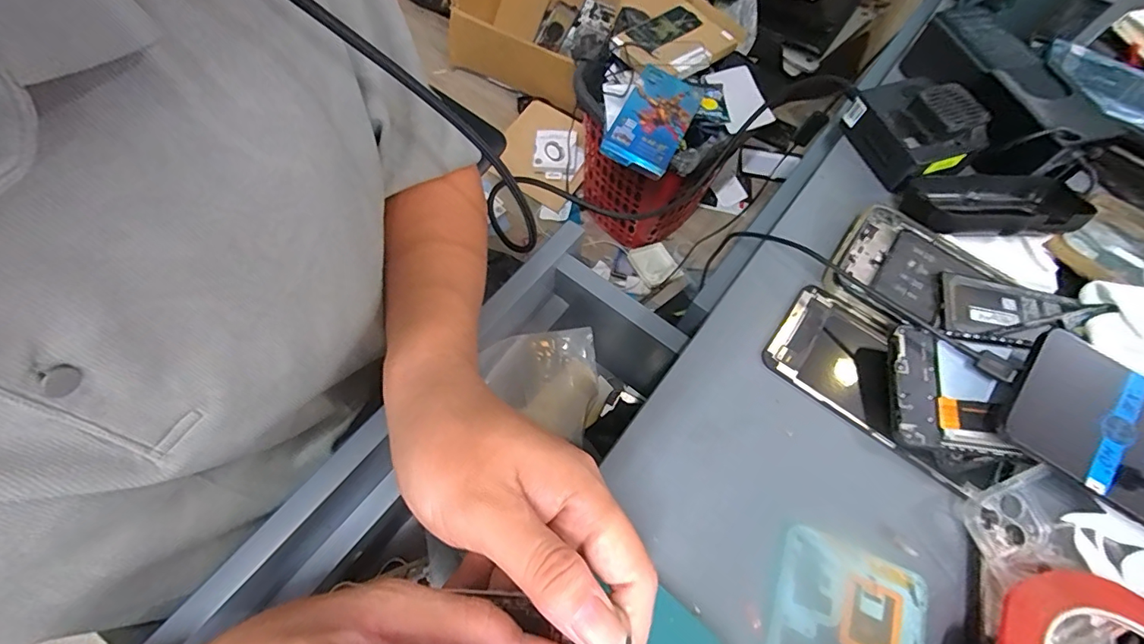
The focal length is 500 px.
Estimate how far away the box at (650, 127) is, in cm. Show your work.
Endpoints: (673, 75), (627, 167)
True size ≈ 18.0 cm
Size in the image = √((673 - 627)² + (167 - 75)²) = 103 px
Distance from the camera = focal length × true size / size in the image = 500 × 18.0 / 103 = 87.4 cm
